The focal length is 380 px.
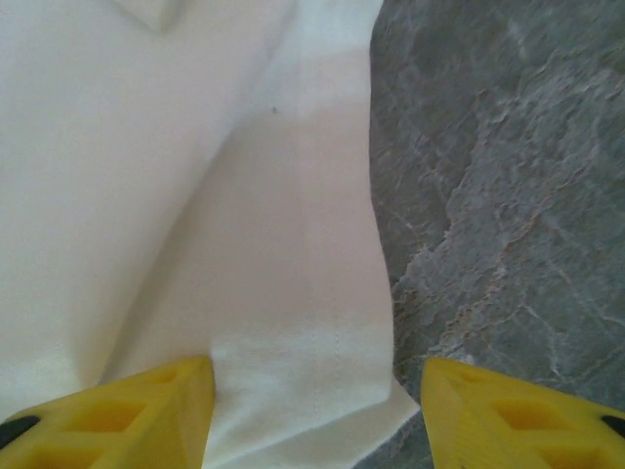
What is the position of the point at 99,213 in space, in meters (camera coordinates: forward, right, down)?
(0.103, -0.059, -0.005)

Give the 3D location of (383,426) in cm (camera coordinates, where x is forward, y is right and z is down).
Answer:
(11.0, 1.9, 5.7)

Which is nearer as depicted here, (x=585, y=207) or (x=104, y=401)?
(x=104, y=401)

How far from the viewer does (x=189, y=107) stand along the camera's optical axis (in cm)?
10.2

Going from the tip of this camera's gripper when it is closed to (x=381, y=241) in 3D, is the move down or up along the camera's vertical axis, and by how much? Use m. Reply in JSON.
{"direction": "up", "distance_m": 0.032}

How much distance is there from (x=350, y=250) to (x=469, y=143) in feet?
0.155

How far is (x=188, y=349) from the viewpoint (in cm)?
10.3

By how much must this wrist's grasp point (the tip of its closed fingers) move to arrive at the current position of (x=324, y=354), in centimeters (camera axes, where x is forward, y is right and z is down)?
(1.1, 0.2, -0.2)

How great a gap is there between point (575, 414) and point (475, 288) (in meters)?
0.052

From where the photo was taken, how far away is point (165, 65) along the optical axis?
102 mm

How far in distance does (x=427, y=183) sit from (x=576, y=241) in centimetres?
5.0

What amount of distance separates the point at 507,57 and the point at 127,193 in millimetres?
115

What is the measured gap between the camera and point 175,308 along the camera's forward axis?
0.104 metres

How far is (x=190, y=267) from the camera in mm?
104

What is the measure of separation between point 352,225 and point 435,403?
49 mm

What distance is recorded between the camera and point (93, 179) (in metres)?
0.103

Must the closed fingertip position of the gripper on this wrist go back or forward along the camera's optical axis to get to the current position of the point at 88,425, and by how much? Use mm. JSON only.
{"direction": "back", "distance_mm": 26}

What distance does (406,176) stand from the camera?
110 millimetres

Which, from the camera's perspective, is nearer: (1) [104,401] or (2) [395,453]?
(1) [104,401]

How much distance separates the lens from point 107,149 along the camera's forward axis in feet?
0.336

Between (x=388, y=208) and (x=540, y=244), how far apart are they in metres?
0.048

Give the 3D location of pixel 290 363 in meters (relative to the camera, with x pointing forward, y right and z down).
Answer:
(0.103, -0.007, 0.036)

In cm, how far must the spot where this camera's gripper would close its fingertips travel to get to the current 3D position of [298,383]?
1.3

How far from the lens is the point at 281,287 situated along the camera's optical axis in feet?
0.344
